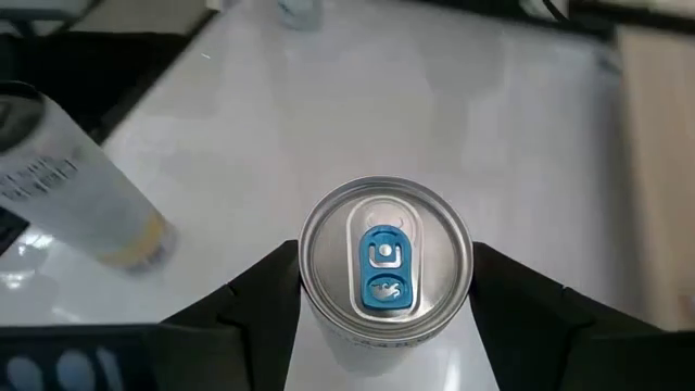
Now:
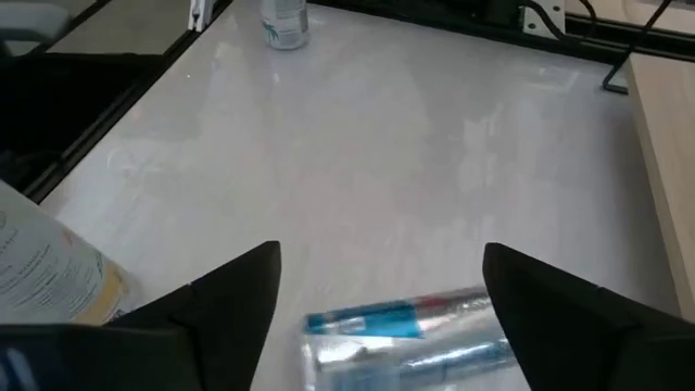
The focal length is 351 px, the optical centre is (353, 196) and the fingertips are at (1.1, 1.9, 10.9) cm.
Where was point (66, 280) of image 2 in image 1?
[124, 214]
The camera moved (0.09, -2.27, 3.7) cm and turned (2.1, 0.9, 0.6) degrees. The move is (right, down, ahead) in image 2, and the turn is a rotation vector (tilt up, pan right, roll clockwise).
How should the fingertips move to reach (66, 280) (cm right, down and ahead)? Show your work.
Same point in image 1: (124, 214)
Lens distortion: small
Without the rotation = (124, 214) rotated by (-2.1, -0.9, -0.6) degrees = (116, 230)
Parallax in x = 116 - 66 = 50 px
Pixels from centre = 116 - 353 = -237 px
Depth = (focal length · move right - pixels from centre · move ahead) / parallax = (351 · 0.09 - (-237) · 3.7) / 50 = (31.59 - (-876.9)) / 50 = 908.49 / 50 = 18.2 cm
Right of the camera ≈ -15.1 cm
Down from the camera ≈ 4.4 cm
Offset = (right, down, depth) - fingertips = (-15.1, 4.4, 18.2) - (1.1, 1.9, 10.9) = (-16.2, 2.5, 7.3) cm
If I closed now, would that point be between the fingertips? no
